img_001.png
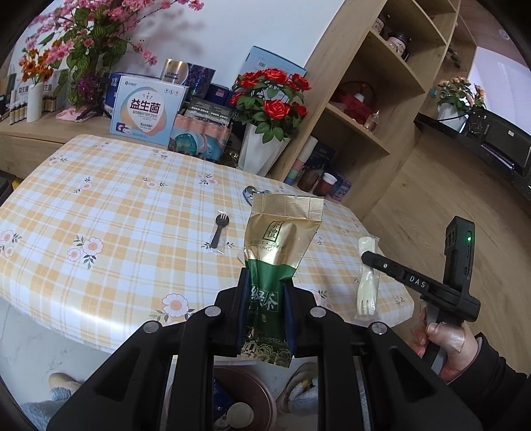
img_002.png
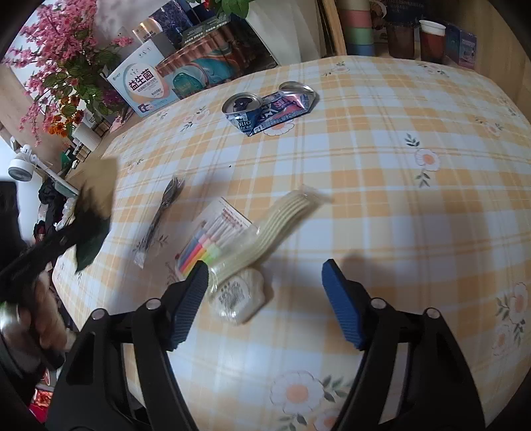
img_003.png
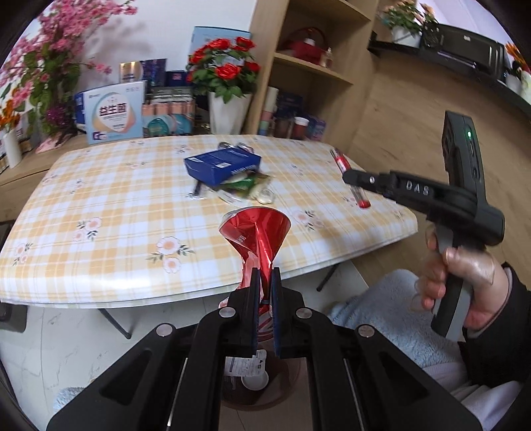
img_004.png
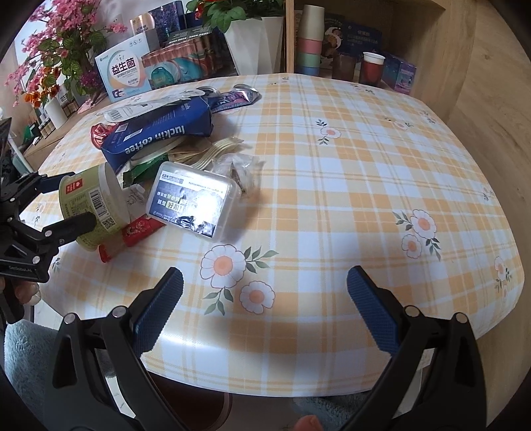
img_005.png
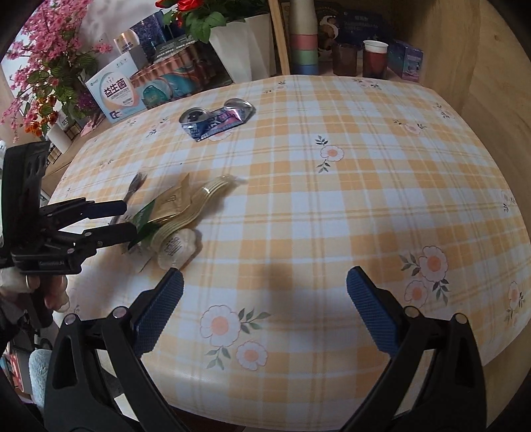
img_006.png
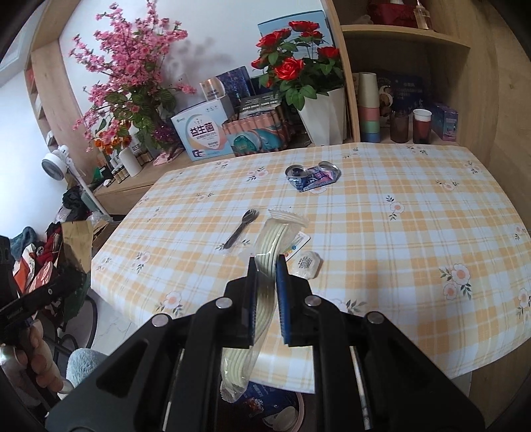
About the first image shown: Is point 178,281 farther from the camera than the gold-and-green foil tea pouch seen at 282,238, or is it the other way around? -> Point 178,281, I'd say.
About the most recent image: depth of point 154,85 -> Looks like 81.5 cm.
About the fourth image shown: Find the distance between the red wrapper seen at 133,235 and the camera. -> About 17.3 cm from the camera.
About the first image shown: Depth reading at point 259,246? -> It's roughly 11.7 cm from the lens.
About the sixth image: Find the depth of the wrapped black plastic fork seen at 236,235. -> Looks like 39.8 cm.
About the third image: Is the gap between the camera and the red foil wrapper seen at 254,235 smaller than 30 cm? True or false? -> True.
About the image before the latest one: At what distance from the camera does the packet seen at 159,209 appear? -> 20.3 cm from the camera.
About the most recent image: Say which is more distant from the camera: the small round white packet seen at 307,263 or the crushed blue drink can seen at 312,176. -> It would be the crushed blue drink can.
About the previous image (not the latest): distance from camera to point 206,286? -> It's about 18.1 cm away.
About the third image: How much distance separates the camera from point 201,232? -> Point 201,232 sits about 33.8 cm away.
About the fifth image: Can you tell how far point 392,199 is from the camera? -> Estimated at 19.5 cm.
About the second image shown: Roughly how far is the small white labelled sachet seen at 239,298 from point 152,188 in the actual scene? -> Close to 22.6 cm.
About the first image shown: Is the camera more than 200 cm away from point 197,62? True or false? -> False.
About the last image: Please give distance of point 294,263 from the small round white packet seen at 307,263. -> Roughly 2.8 cm.
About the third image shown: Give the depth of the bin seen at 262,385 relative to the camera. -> About 48.0 cm from the camera.
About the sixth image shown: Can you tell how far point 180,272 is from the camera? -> Roughly 36.4 cm.
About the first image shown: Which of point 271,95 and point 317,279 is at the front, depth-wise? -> Point 317,279 is nearer.
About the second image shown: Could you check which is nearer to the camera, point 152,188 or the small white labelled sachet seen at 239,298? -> The small white labelled sachet seen at 239,298 is nearer.
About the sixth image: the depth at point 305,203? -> Point 305,203 sits about 41.4 cm away.
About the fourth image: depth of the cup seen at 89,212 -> It's roughly 12.8 cm from the lens.
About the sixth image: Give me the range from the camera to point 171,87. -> Maybe 93.5 cm.
